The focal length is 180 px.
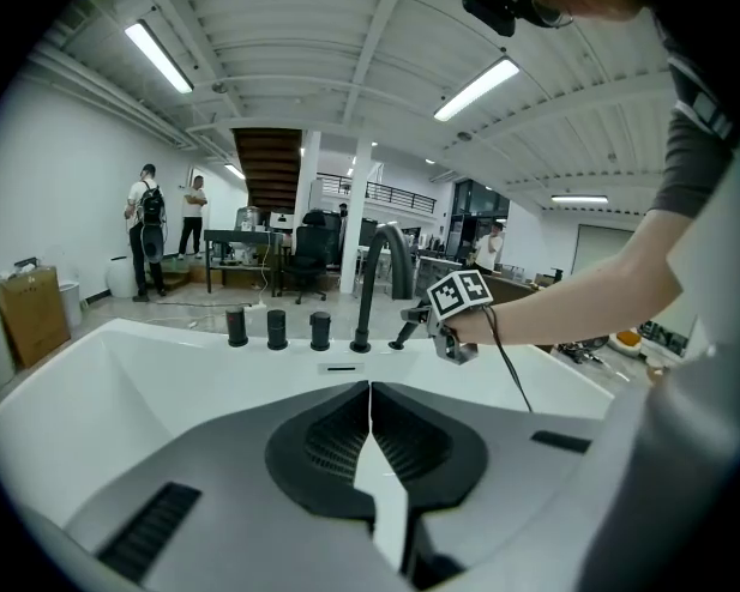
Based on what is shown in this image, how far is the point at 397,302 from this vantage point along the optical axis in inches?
119.57

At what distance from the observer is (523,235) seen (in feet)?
14.39

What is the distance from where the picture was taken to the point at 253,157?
8.827ft

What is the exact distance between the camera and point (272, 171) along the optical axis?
320.9 centimetres

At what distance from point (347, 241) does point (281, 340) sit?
2635 millimetres

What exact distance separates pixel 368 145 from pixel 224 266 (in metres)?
2.98

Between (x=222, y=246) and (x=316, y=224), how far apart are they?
1.55m

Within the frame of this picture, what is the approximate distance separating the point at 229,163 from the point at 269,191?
134.7 cm

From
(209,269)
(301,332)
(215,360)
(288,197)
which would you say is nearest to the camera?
(215,360)

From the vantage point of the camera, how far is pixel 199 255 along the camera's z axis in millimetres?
2910

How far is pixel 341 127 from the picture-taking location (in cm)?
223.9

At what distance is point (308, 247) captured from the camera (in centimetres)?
256.9

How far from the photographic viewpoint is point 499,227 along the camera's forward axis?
108.34 inches

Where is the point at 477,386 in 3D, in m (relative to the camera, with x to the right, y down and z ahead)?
(0.281, 0.237, 0.406)

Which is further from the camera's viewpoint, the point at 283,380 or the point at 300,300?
the point at 300,300

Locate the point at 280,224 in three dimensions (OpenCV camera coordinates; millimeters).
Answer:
(-1835, -1459, 3330)

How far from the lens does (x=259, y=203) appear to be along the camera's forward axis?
3886mm

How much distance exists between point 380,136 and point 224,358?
363.2cm

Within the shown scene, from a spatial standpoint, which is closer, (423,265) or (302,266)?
(302,266)

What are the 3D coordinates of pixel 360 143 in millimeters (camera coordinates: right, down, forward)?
(-151, -2517, 2446)

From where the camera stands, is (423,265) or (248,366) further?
(423,265)

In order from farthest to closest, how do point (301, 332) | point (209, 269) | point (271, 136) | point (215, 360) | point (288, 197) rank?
point (288, 197) > point (271, 136) > point (209, 269) > point (301, 332) > point (215, 360)

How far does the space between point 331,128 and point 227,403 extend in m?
3.54
